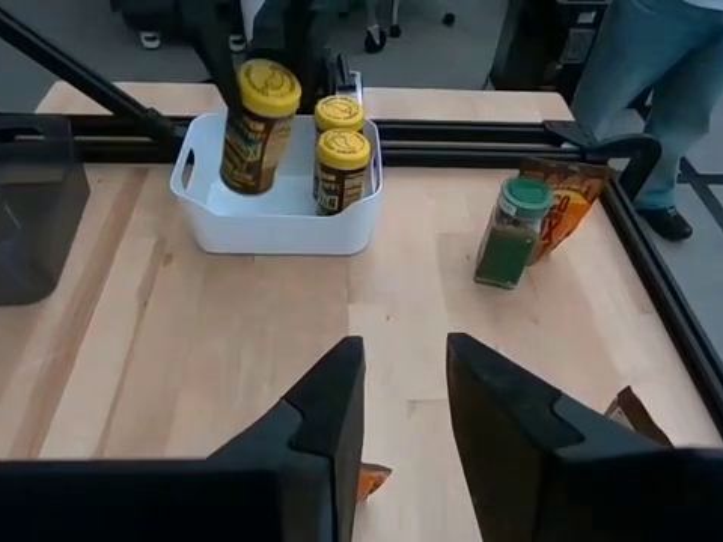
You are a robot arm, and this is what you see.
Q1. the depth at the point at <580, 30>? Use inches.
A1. 75.2 inches

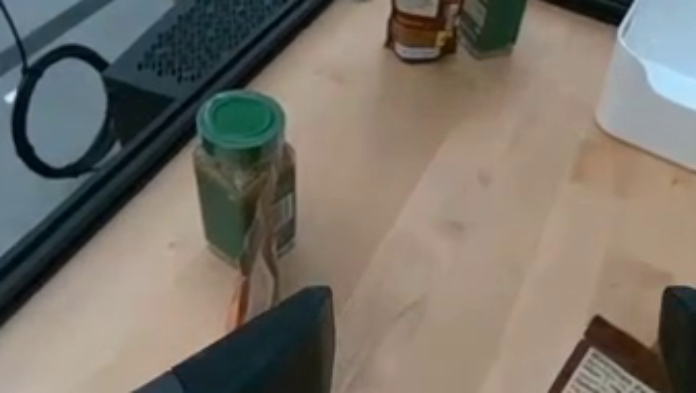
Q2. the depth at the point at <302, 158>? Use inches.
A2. 19.2 inches

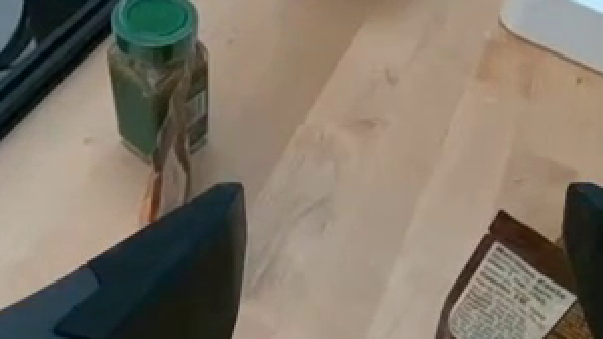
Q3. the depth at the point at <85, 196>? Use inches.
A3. 15.7 inches

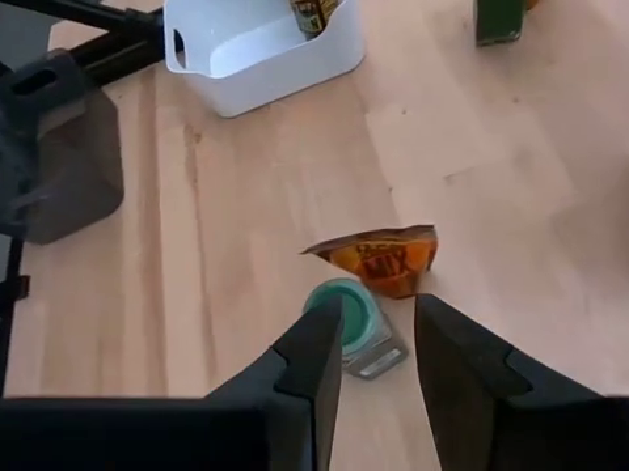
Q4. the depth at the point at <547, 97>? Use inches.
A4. 14.4 inches

